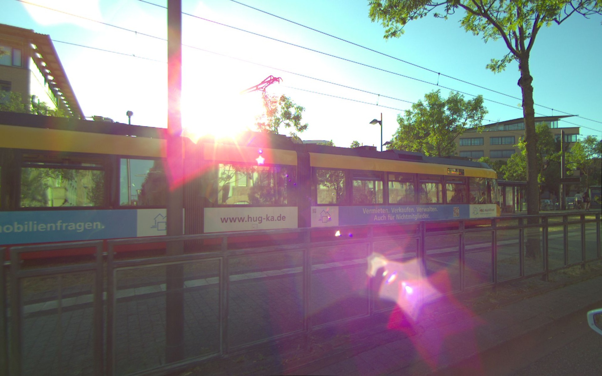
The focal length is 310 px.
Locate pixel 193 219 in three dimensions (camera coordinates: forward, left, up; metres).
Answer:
(8.23, 2.93, -0.74)

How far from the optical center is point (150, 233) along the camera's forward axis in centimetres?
773

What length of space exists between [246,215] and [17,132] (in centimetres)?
536

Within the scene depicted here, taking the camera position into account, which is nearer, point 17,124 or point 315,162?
point 17,124

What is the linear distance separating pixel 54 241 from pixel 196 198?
313 centimetres

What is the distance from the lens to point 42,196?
261 inches

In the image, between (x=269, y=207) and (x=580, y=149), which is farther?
(x=580, y=149)

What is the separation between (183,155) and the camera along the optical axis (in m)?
7.99

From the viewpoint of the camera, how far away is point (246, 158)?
899 cm

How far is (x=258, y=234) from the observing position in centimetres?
924

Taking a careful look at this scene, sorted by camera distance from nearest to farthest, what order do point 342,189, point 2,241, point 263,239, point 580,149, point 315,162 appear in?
point 2,241 → point 263,239 → point 315,162 → point 342,189 → point 580,149

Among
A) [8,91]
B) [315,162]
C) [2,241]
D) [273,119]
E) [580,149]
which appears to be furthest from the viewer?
[580,149]

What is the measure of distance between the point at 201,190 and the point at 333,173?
6715mm

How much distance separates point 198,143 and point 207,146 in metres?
0.23

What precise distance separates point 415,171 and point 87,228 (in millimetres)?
11259

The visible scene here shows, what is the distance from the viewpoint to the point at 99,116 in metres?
7.69

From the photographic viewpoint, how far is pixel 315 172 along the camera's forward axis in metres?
10.3

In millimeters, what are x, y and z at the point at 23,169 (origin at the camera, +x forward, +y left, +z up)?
(6506, 5906, 429)

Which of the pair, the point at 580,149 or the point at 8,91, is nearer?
the point at 8,91

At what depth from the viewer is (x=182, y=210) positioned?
8.08 m

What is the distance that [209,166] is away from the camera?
27.9 ft

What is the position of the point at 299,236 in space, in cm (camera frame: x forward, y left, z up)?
(1090, 13, -157)

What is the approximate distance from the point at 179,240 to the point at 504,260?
24.1ft
